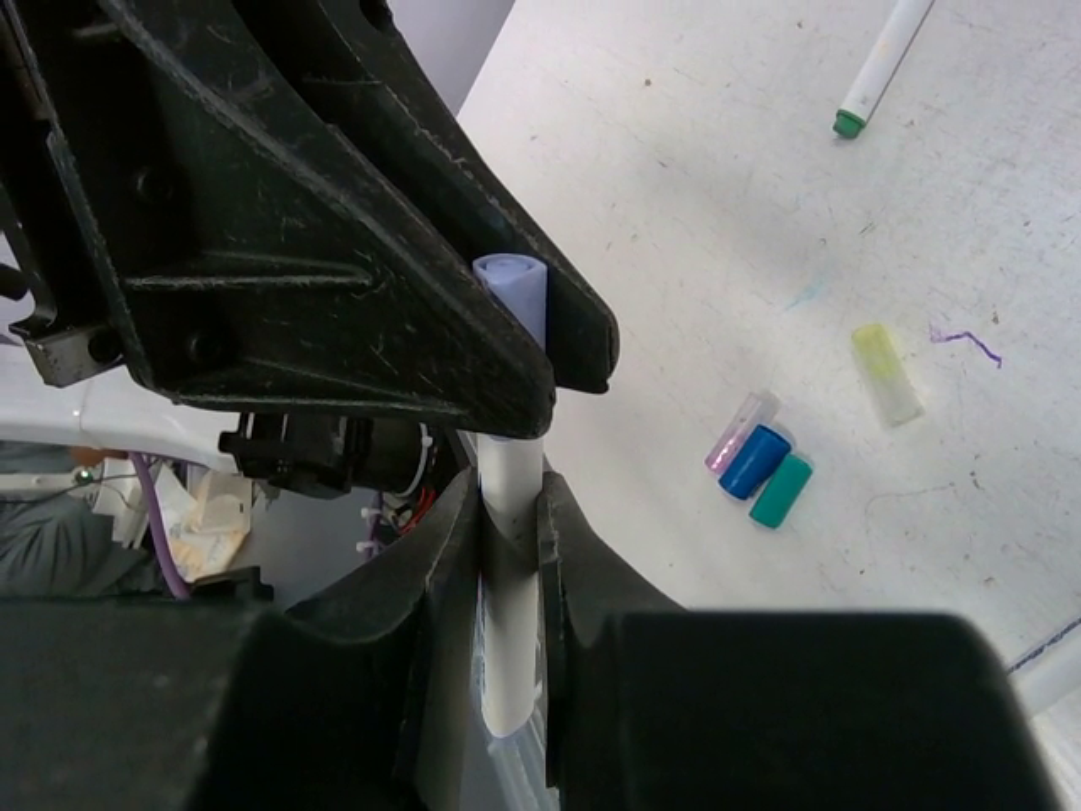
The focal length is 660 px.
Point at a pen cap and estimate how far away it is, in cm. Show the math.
Position in the image: (760, 406)
Endpoints: (707, 465), (772, 394)
Span in pixels = √((772 - 707)² + (465 - 394)²) = 96 px
Actual span ≈ 4.3 cm
Depth = focal length × actual span / span in pixels = 660 × 4.3 / 96 = 29.6 cm
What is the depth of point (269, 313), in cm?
12.0
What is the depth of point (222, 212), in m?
0.115
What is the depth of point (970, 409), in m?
0.229
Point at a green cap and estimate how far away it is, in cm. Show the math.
Position in the image: (779, 497)
Endpoints: (762, 523), (801, 458)
Span in pixels = √((801 - 762)² + (523 - 458)²) = 76 px
Actual span ≈ 3.1 cm
Depth = focal length × actual span / span in pixels = 660 × 3.1 / 76 = 26.9 cm
